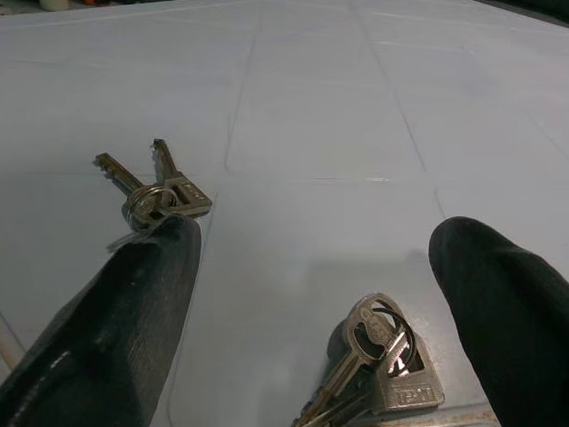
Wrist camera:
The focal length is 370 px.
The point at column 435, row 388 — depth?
~0.111 m

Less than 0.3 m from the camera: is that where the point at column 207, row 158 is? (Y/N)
Y

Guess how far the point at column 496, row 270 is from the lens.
~0.074 m

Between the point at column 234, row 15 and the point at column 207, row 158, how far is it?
~0.235 m

